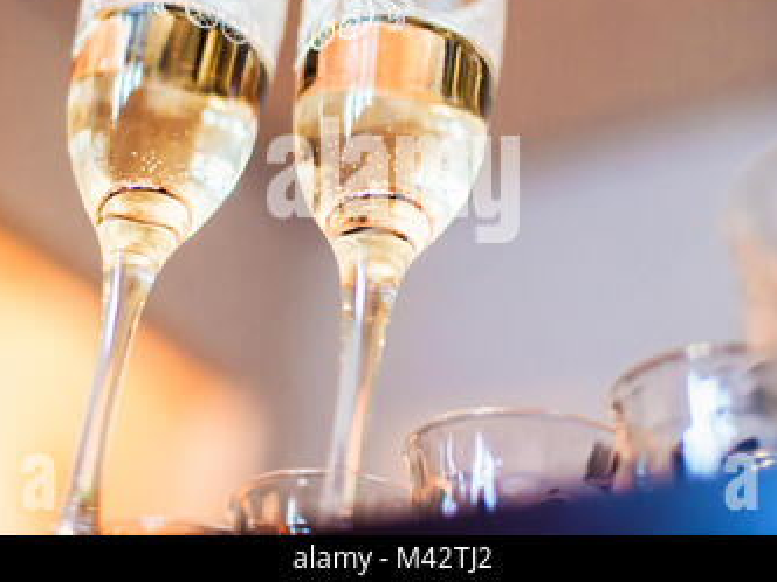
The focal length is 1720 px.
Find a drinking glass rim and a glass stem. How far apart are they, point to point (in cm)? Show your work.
Drinking glass rim: at (497, 414), depth ≈ 52.8 cm
Glass stem: at (359, 354), depth ≈ 51.9 cm
Gap in the image plane ≈ 4.6 cm
Depth gap = 52.8 − 51.9 = 0.9 cm
Straight-line distance = √(gap in the image plane² + depth gap²) = √(4.6² + 0.9²) = 4.7 cm
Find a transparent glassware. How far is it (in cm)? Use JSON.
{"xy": [394, 94], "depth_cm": 55.2}
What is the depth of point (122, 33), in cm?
57.1
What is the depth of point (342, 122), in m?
0.551
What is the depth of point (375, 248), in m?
0.536
